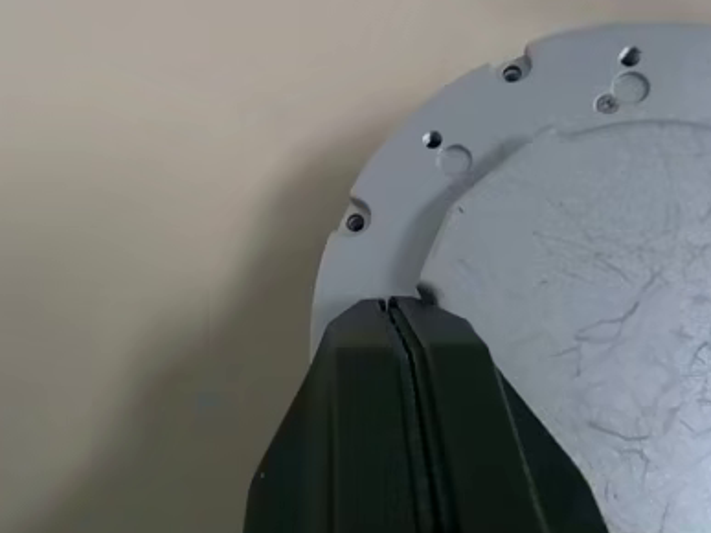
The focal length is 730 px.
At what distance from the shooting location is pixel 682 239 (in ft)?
0.32

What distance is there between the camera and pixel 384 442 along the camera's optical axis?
0.207 feet

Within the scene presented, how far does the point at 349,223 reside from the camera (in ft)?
0.35

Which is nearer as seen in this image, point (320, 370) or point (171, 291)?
point (320, 370)

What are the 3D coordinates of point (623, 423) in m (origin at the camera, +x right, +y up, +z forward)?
(0.033, -0.020, 0.090)

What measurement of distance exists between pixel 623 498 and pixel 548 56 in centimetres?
6.3

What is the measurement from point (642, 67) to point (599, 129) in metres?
0.01

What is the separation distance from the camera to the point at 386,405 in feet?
0.22

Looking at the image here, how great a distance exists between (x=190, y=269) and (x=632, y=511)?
0.08 m

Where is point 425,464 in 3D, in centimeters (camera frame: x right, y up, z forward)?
(0.6, -1.7, 6.2)

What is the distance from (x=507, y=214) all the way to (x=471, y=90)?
0.02 metres

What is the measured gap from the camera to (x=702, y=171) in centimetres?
9.9

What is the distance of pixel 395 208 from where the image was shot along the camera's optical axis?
0.10 metres

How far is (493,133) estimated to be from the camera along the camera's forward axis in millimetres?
106

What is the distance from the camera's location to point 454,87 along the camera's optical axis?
0.11 m

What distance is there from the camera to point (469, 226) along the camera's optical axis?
0.325ft

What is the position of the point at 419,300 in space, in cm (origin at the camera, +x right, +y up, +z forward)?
(0.8, -0.5, 9.6)

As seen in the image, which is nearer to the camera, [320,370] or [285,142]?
[320,370]

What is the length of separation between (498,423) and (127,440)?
0.07m

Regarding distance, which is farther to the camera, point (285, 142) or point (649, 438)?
point (285, 142)
